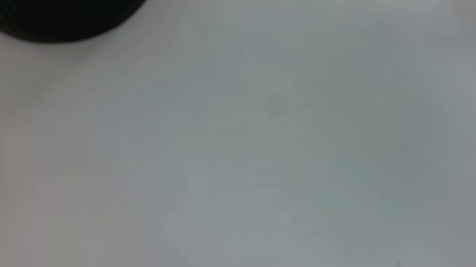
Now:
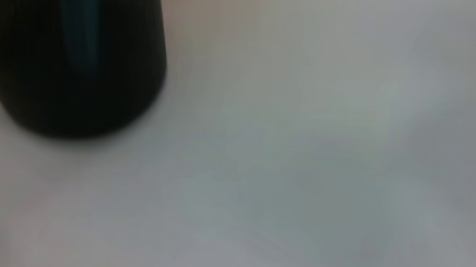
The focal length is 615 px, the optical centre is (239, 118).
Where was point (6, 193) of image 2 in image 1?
out of view
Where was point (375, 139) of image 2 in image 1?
[410, 9]
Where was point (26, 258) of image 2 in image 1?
[18, 173]
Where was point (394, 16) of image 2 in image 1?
out of view
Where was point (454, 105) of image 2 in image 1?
out of view
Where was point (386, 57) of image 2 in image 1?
out of view
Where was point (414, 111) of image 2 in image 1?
out of view
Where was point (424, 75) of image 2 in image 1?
out of view
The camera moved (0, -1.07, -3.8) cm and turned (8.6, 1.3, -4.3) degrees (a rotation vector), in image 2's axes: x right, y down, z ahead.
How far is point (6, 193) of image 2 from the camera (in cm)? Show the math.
In image 1: out of view, so can't triangulate
Depth by eye ~ 26.6 cm
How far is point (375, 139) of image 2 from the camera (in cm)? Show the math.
In image 1: (410, 9)
Lens distortion: small
Without the rotation = (410, 9) rotated by (-8.6, -1.3, 4.3) degrees = (397, 115)
Shift in y = 115 - 139 = -24 px
Pixels from centre = 115 - 118 = -3 px
Depth = (focal length * move down - pixels from centre * move ahead) / shift = (615 * (-1.07) - (-3) * (-3.8)) / (-24) = (-658.05 - 11.4) / (-24) = -669.45 / (-24) = 27.9 cm
